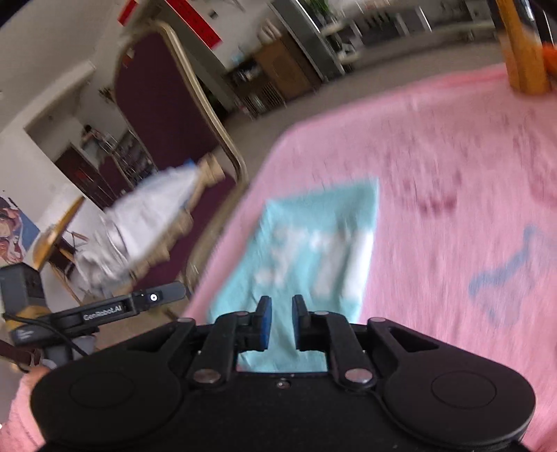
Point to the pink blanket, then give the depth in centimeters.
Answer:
(453, 156), 28.2 centimeters

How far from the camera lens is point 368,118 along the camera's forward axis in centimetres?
47.1

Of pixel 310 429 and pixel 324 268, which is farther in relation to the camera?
pixel 324 268

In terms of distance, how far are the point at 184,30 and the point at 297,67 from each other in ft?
5.376

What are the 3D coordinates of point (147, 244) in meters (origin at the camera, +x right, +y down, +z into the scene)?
(-0.239, 0.010, 0.411)

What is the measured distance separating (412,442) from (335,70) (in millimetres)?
2535

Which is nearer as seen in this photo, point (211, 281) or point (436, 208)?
point (436, 208)

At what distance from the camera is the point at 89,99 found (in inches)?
127.37

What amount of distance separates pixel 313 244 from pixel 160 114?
1.992ft

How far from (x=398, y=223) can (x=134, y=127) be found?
33.39 inches

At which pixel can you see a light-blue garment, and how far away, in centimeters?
(313, 243), 32.4 centimeters

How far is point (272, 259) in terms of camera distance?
339 millimetres

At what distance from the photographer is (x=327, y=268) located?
0.291 m

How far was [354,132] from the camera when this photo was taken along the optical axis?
18.16 inches

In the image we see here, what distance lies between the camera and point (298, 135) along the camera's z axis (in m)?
0.598

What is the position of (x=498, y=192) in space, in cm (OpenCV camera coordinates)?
(24.1, -5.2, 21.2)

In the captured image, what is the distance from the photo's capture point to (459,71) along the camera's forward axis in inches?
42.07

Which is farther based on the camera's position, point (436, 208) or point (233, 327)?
point (436, 208)

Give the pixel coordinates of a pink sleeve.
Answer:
(21, 410)

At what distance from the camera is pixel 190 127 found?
0.606 metres
